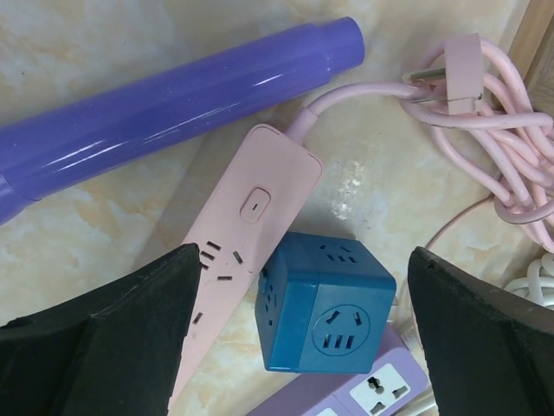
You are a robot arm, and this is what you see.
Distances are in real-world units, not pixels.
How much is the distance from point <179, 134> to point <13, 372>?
13.4 centimeters
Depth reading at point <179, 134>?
17.8 centimeters
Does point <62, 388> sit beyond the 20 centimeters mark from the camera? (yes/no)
No
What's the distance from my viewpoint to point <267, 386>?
26.7 centimeters
